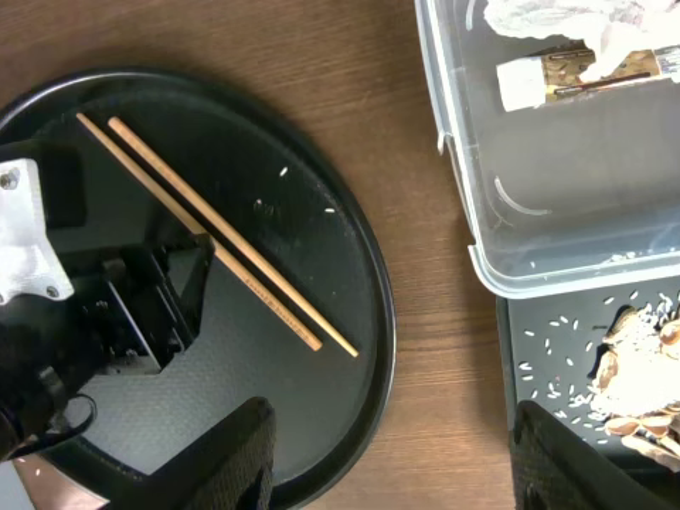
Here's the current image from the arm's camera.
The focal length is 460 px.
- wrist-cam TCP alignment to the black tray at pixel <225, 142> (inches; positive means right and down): -4.5, -0.4
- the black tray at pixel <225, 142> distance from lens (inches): 12.5
